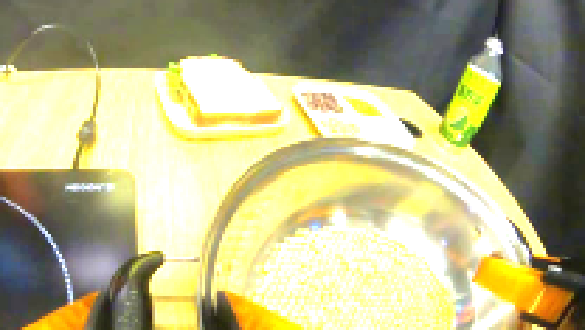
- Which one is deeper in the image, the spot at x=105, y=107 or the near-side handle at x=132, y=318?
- the spot at x=105, y=107
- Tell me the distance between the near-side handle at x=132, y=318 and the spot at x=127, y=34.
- 55.5 centimetres
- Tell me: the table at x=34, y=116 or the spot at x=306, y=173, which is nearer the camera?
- the spot at x=306, y=173
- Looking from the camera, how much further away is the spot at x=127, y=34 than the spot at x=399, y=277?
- 23.2 centimetres
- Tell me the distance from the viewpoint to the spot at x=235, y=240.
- 19.0 centimetres
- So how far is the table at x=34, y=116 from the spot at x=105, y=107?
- 9.4 centimetres
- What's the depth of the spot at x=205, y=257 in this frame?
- 14.6 centimetres
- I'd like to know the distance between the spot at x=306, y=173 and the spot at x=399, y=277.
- 12.9 centimetres
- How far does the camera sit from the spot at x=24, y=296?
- 11.0 centimetres
